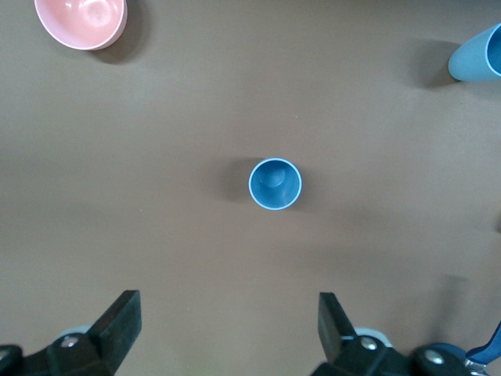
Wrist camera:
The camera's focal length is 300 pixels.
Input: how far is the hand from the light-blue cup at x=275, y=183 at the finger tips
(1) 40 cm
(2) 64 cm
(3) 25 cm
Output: 1
